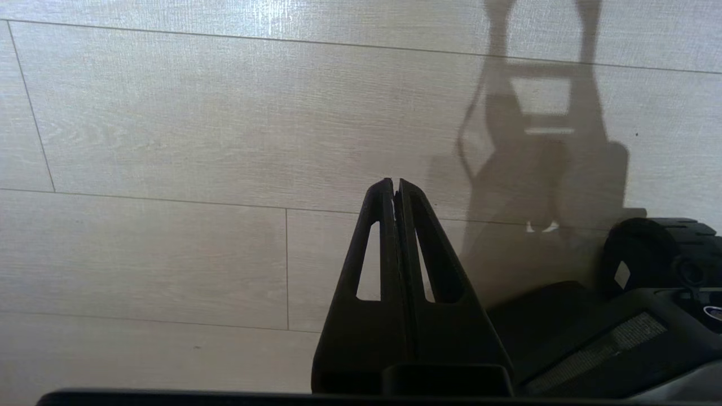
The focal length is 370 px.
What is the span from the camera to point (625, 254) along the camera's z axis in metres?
0.431

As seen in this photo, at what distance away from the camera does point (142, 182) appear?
45.7 centimetres

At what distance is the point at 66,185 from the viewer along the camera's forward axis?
46.1 cm

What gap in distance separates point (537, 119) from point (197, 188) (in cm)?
41.7

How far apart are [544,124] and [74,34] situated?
532mm

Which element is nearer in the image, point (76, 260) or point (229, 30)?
point (229, 30)

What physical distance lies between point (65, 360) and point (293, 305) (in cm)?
39.3

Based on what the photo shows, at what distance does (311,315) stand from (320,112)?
0.288 meters

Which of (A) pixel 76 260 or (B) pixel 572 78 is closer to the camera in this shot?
(B) pixel 572 78

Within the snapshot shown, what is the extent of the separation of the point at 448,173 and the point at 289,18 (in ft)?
0.816

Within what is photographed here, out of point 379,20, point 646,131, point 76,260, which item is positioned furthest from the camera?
point 76,260

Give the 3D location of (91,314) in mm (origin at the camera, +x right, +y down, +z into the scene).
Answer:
(-404, 162, 540)

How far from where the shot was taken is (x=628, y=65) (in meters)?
0.398

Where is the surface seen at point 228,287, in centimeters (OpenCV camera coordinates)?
(-18.8, 11.5, 51.3)

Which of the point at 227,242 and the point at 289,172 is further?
the point at 227,242

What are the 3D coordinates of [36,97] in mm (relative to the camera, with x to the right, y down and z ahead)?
(-378, -125, 421)

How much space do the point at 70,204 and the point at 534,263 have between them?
0.617 meters

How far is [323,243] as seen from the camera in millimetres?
484

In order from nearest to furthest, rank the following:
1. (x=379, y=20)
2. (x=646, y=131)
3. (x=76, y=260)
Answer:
(x=379, y=20) → (x=646, y=131) → (x=76, y=260)

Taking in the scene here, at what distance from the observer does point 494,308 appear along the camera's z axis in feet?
1.700

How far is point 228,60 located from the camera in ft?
1.314

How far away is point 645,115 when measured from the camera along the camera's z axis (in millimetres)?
418

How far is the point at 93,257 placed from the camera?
50.2 cm
